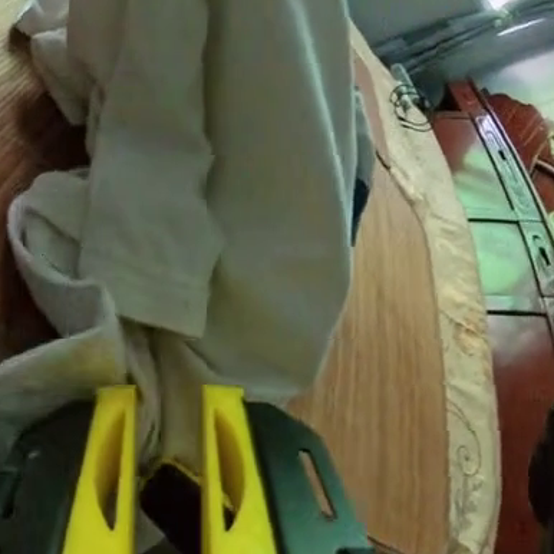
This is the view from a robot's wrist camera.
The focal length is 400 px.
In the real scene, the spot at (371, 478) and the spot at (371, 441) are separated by 6.2 centimeters, point to point.
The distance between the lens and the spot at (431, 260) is 156.2 centimeters.
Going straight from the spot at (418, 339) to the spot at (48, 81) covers 98.7 centimeters.
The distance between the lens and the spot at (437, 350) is 119.7 centimeters.
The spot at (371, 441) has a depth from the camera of 63.5 centimeters.
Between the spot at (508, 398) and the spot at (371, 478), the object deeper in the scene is the spot at (508, 398).
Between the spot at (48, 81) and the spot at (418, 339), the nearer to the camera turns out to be the spot at (48, 81).
